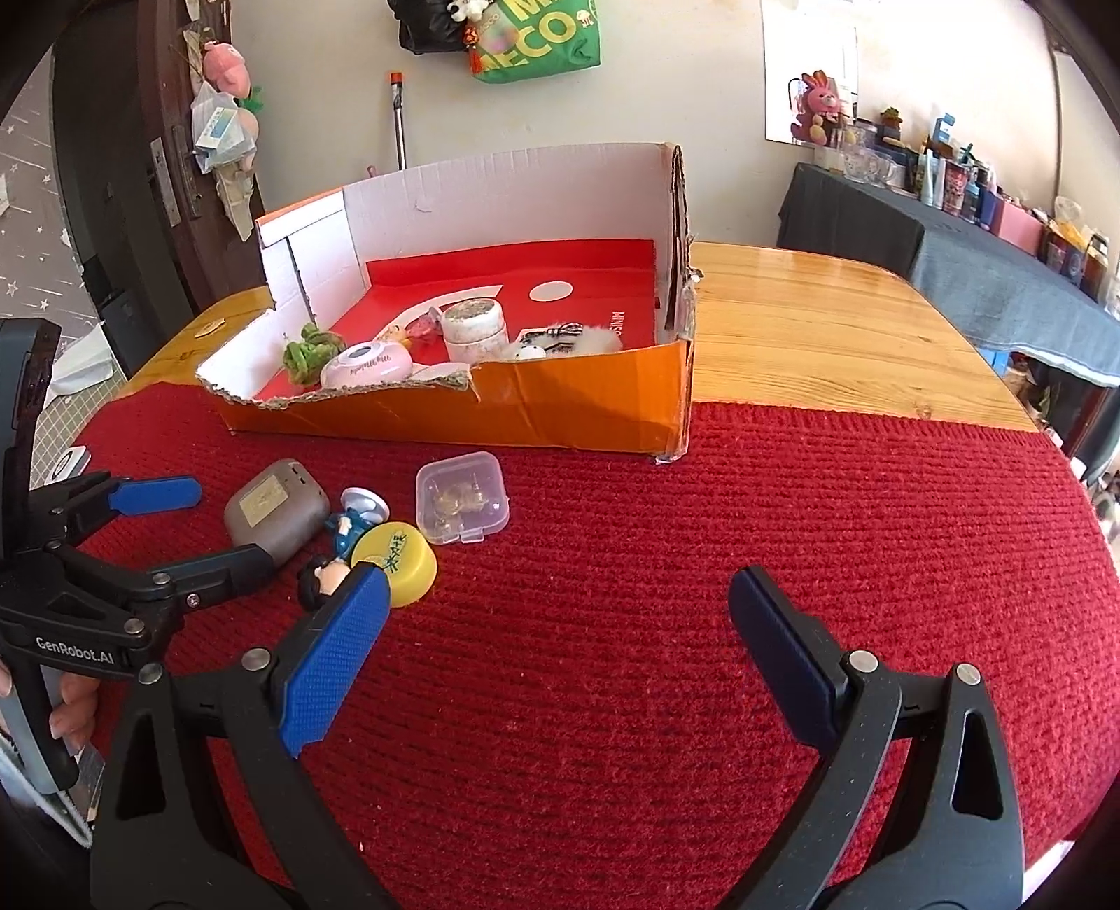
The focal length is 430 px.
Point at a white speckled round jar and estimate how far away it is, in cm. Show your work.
Location: (476, 336)
Opposite edges: (443, 338), (504, 323)
Apparent span = √((504 − 443)² + (338 − 323)²) = 63 px
True span ≈ 3.4 cm
Distance = focal length × true span / apparent span = 430 × 3.4 / 63 = 23.2 cm
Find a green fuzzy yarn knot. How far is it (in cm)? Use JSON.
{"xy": [305, 358], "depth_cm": 22.8}
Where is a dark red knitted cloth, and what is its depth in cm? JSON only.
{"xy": [565, 731], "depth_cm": 10.1}
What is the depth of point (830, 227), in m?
0.755
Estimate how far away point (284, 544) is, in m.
0.141
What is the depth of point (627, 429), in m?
0.163
